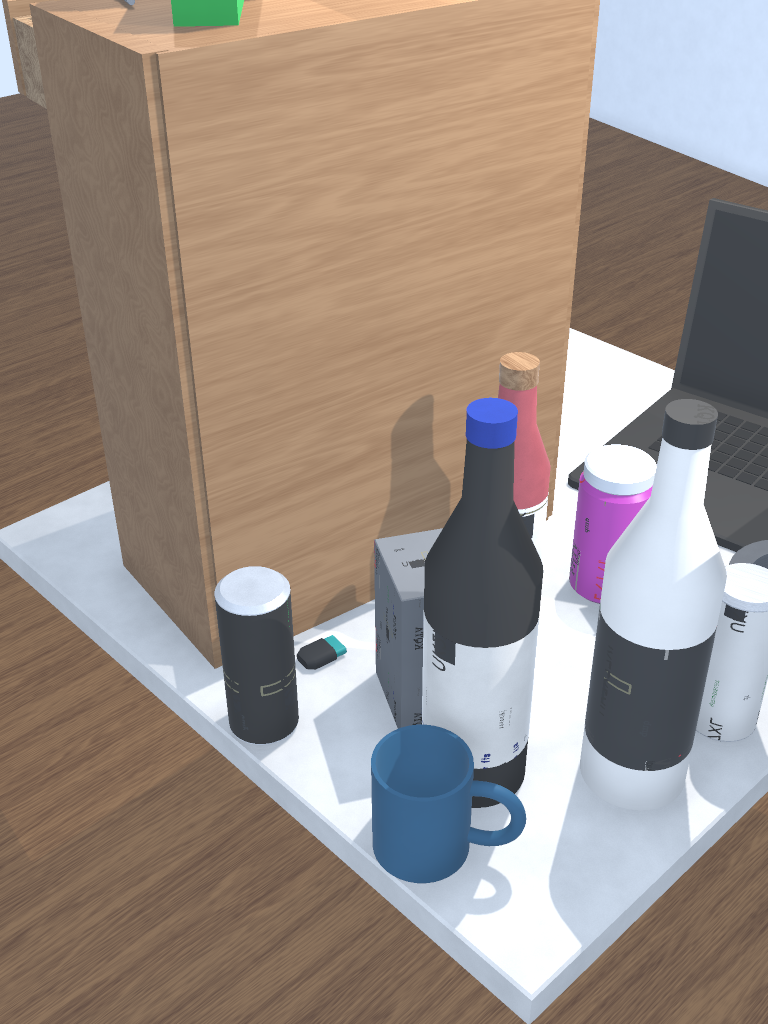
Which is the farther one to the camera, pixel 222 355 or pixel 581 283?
pixel 581 283

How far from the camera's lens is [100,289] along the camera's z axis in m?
0.865

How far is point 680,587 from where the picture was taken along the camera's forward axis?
0.717 metres

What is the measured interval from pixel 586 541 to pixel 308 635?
0.245 m

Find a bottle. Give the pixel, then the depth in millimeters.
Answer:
(656,627), 732 millimeters

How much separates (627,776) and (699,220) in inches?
136.84

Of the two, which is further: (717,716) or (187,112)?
(717,716)

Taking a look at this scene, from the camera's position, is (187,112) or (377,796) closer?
(187,112)

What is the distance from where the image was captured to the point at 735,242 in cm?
119.8

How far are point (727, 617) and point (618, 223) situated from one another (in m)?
3.342

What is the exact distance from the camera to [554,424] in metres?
1.054

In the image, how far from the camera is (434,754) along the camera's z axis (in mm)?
795

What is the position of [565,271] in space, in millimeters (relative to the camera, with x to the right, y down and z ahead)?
(150, -198, 969)

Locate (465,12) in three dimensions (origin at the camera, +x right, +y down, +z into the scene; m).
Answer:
(0.055, -0.336, 0.790)

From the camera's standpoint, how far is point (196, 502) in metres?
0.856

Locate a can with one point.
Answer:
[737,657]

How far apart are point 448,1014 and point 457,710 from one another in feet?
3.206

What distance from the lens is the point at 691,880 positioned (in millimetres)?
1764

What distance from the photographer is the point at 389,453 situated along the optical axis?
0.946 metres
